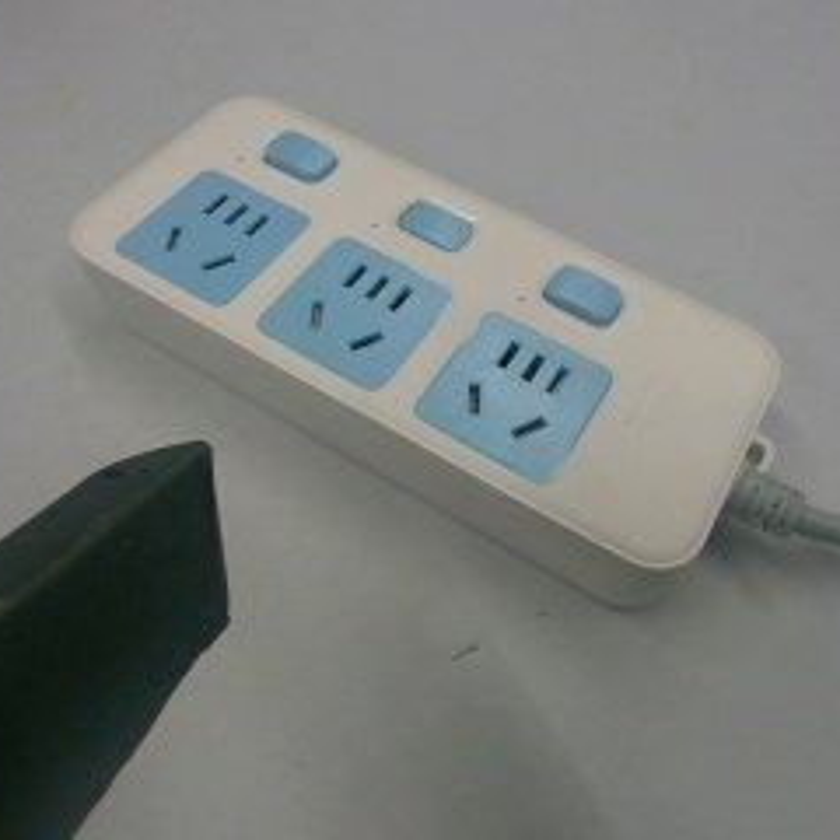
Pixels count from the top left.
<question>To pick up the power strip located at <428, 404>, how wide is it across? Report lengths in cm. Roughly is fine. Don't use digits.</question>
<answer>Seven centimetres.</answer>
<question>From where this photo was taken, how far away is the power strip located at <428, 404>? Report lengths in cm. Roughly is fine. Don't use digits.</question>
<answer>Sixteen centimetres.</answer>
